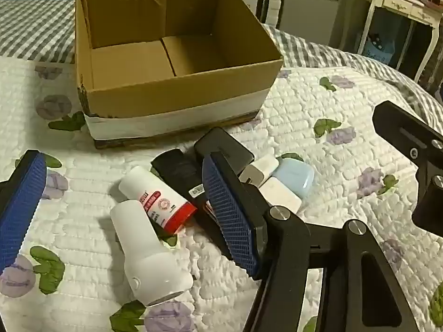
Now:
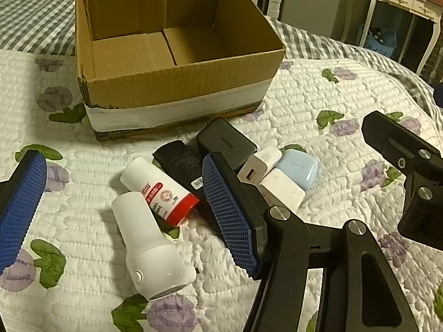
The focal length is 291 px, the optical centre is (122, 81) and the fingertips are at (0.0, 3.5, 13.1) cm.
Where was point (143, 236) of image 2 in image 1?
[140, 243]
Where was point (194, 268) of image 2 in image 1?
[191, 275]
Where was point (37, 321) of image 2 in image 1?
[35, 326]
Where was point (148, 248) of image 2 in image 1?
[146, 256]
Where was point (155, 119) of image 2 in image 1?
[154, 128]
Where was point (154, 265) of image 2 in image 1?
[151, 273]
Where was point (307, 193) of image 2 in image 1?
[304, 202]
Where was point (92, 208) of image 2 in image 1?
[91, 215]
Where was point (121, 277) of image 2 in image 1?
[119, 283]
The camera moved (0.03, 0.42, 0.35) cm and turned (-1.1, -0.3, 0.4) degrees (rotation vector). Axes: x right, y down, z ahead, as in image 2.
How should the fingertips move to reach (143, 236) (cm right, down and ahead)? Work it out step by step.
Match in image 1: (140, 243)
Lens distortion: too large to triangulate
Depth by eye ≈ 21.2 cm
Right of the camera ≈ 1.7 cm
Down from the camera ≈ 12.6 cm
From the fingertips = (right, down, depth) - fingertips = (1.7, 12.6, 21.2) - (0.0, 3.5, 13.1) = (1.7, 9.1, 8.1) cm
Would the fingertips close on that exact spot? no
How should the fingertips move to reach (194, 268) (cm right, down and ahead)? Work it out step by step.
Match in image 1: (191, 275)
Lens distortion: too large to triangulate
Depth by eye ≈ 20.9 cm
Right of the camera ≈ 6.3 cm
Down from the camera ≈ 16.3 cm
From the fingertips = (right, down, depth) - fingertips = (6.3, 16.3, 20.9) - (0.0, 3.5, 13.1) = (6.3, 12.8, 7.8) cm
Would the fingertips close on that exact spot? no
